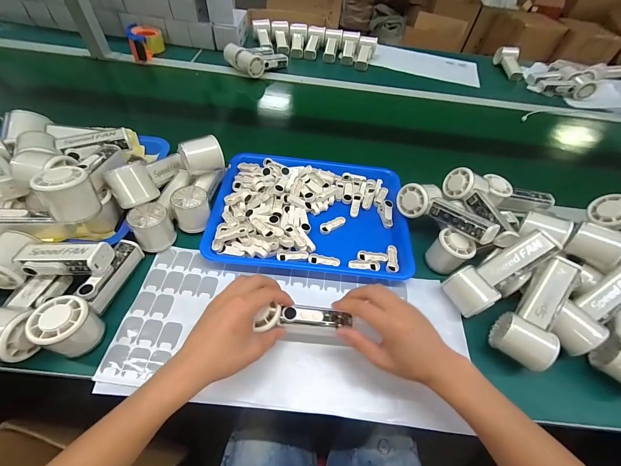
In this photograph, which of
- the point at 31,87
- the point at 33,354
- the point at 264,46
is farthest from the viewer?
the point at 31,87

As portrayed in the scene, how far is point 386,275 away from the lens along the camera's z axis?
43.9 cm

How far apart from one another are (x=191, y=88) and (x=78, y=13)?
0.35m

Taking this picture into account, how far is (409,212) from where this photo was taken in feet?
1.55

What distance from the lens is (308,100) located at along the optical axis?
3.773 ft

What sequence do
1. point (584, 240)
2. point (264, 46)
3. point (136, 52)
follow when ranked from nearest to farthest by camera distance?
point (584, 240) → point (136, 52) → point (264, 46)

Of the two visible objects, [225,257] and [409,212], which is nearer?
[225,257]

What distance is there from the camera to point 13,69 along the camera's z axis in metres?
1.09

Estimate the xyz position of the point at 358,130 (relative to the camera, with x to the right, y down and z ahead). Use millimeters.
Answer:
(214, -457, 1226)

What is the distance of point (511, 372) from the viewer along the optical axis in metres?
0.38

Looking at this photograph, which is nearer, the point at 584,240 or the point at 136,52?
the point at 584,240

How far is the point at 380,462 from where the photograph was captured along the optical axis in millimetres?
424

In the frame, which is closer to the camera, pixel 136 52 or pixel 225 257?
pixel 225 257

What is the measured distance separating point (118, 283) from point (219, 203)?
0.19 metres

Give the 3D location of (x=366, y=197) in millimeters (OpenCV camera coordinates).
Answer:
(107, -69, 525)

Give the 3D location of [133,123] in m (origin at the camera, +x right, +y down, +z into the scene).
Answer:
(-0.621, -0.384, 0.964)

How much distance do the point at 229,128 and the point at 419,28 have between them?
1907mm

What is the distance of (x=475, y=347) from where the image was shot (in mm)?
389

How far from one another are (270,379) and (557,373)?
1.282 feet

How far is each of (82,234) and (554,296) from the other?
2.249 feet

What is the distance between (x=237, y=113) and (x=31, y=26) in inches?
26.28

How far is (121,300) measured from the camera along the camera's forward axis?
38.9 centimetres

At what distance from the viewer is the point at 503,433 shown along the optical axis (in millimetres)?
265
